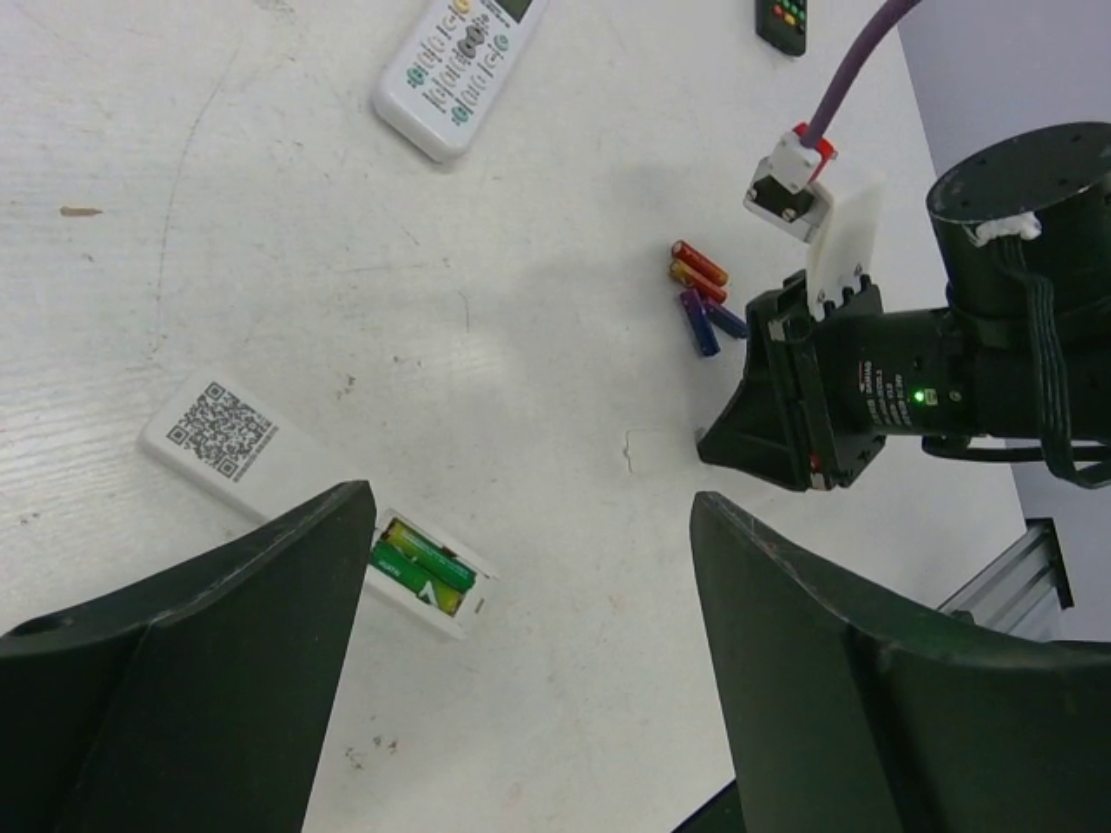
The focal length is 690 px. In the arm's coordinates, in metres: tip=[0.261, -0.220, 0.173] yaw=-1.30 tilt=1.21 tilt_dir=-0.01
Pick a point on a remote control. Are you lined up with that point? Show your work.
Remote control: pixel (438, 91)
Going straight down, the gripper lands at: (310, 537)
Gap right in the picture: about 0.029 m
Gap up in the picture: about 0.203 m
Picture right, in the arm's axes = (cos(yaw), sin(yaw)) = (cos(-1.30), sin(-1.30)) = (0.267, -0.964)
Picture up, in the arm's axes = (-sin(yaw), cos(yaw)) = (0.964, 0.267)
Move = gap right * picture right + gap up * picture up = 0.029 * (0.267, -0.964) + 0.203 * (0.964, 0.267) = (0.203, 0.026) m
New position = tip + move = (0.261, -0.220) + (0.203, 0.026) = (0.464, -0.194) m
Length of the move = sqrt(0.203^2 + 0.026^2) = 0.205 m
Lined up (within 0.02 m)? 0.205 >= 0.02, so no
